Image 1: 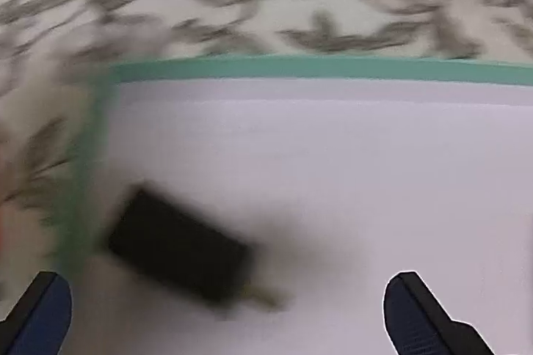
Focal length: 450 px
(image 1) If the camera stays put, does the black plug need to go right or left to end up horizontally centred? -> Right
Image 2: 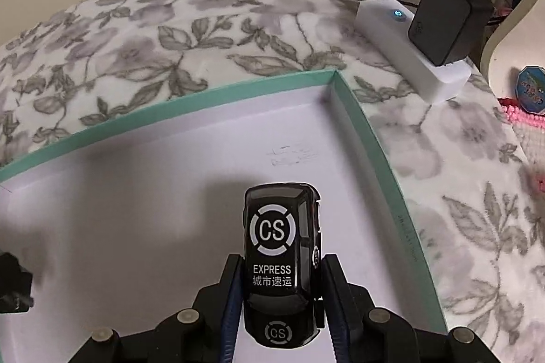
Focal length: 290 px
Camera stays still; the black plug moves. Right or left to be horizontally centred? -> Left
